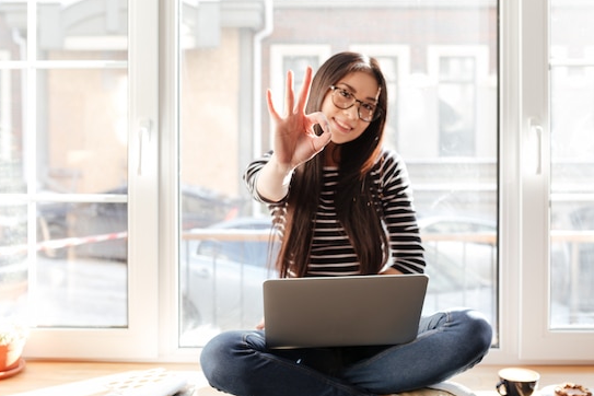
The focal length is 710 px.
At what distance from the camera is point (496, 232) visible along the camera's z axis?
2.24 meters

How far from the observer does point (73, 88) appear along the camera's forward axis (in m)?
2.25

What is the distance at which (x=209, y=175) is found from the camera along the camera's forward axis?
231cm

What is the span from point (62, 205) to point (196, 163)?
44 centimetres

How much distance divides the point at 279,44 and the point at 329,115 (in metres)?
0.46

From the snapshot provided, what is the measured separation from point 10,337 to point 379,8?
1.49 metres

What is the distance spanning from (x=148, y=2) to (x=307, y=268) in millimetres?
951

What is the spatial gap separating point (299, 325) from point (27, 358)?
1006mm

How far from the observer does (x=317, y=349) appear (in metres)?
1.85

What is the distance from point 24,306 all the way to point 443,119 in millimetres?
1460

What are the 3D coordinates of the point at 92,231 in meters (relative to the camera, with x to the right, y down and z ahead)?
(-0.65, 0.11, 2.26)

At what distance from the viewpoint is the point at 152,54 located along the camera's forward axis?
2.18 m

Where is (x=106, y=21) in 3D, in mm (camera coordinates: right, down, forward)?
(-594, -552, 2233)

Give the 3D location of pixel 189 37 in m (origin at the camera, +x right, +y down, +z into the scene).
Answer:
(-0.34, -0.51, 2.26)

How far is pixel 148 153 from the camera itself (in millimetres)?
2186

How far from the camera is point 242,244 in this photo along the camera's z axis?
2.32 m

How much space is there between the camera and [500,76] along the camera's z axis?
2.18 meters

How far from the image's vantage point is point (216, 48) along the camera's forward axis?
89.4 inches
